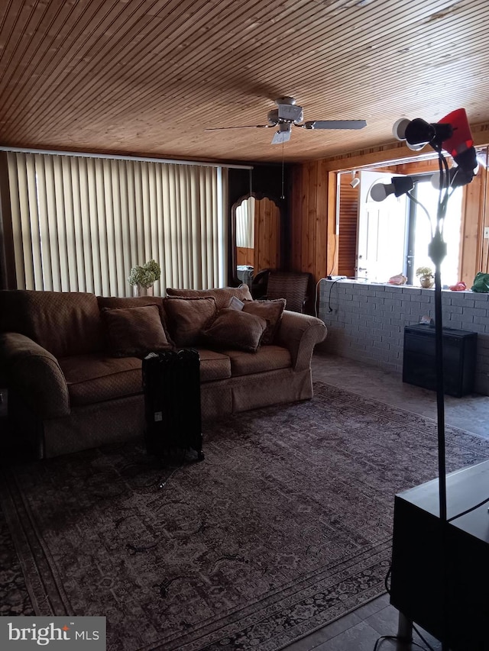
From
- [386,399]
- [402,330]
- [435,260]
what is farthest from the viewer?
[402,330]

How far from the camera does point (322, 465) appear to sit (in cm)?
307

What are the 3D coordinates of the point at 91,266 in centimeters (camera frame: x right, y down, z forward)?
(-172, -66, 567)

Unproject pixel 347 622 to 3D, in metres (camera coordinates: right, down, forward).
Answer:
(0.37, 1.07, 1.83)

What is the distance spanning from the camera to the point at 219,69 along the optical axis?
299cm

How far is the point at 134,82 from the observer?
322 centimetres

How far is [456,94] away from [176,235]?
351 centimetres

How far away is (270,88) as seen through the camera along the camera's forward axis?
11.2 ft

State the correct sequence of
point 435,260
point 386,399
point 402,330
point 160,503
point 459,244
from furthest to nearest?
point 459,244
point 402,330
point 386,399
point 160,503
point 435,260

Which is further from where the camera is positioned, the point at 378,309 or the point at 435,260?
the point at 378,309

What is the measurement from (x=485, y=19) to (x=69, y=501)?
10.3ft

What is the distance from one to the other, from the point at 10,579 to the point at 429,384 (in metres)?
3.80

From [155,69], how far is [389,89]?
1.61 metres

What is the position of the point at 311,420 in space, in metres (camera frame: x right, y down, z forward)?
(0.51, 0.73, 3.87)

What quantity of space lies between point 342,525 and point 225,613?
784mm

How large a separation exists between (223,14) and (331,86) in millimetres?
1315

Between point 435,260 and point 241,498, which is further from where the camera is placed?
point 241,498

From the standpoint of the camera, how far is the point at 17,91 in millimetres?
3381

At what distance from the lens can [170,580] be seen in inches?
80.0

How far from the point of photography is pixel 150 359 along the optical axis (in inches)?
121

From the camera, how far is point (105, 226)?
570 centimetres

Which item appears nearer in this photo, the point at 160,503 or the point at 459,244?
the point at 160,503

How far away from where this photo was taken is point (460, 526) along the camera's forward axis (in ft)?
4.86
